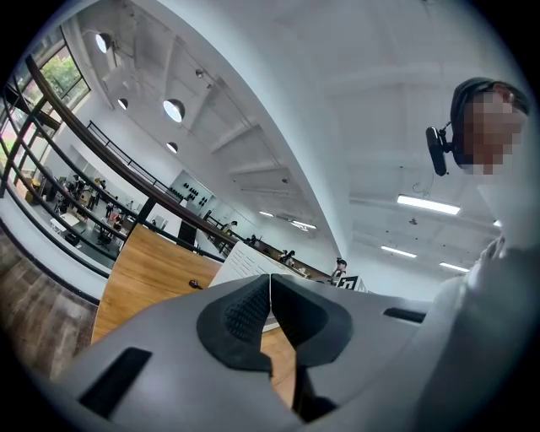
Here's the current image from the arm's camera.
1. Depth check: which is nearer the camera, point column 332, row 122 or point column 380, row 251?
point column 332, row 122
2. distance from point column 380, row 251 to point column 219, row 204?
roughly 7.23 metres
3. Guess how far point column 262, row 196 is from the lens.
roughly 5.82 metres
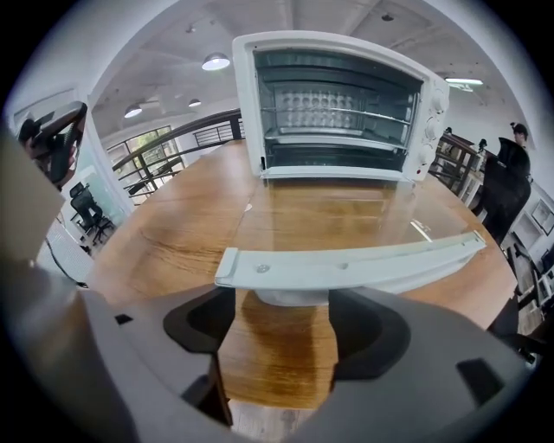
4. Depth check: which is nearer the camera, point column 320, row 262 or point column 309, row 191?
point column 320, row 262
5. distance from point column 258, row 278 to point column 309, row 191?
roughly 0.20 metres
6. Guess how far point column 258, row 278 is from the lens.
roughly 0.08 metres
